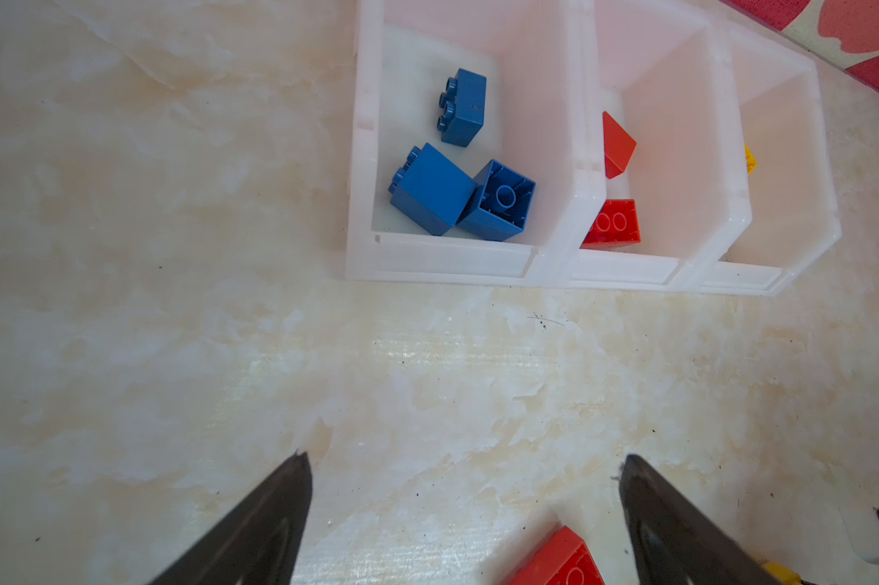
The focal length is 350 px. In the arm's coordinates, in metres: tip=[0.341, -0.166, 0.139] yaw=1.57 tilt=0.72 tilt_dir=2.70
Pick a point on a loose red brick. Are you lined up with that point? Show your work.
Loose red brick: pixel (558, 564)
Spot straight below the gripper: (387, 398)
Offset right in the image ≈ 0.103 m
Offset up in the image ≈ -0.095 m
Image right, in the arm's axes = (cos(yaw), sin(yaw)) = (cos(1.57), sin(1.57)) = (0.001, 1.000)
Image up, in the arm's axes = (-sin(yaw), cos(yaw)) = (-1.000, 0.001)
Move = offset right × image right + offset up × image up = 0.103 × (0.001, 1.000) + (-0.095) × (-1.000, 0.001) = (0.095, 0.103) m
Target = tip + move = (0.341, -0.166) + (0.095, 0.103) = (0.436, -0.063) m
Distance to move = √(0.095² + 0.103²) = 0.140 m
Lined up (within 0.02 m)? 0.140 ≥ 0.02, so no
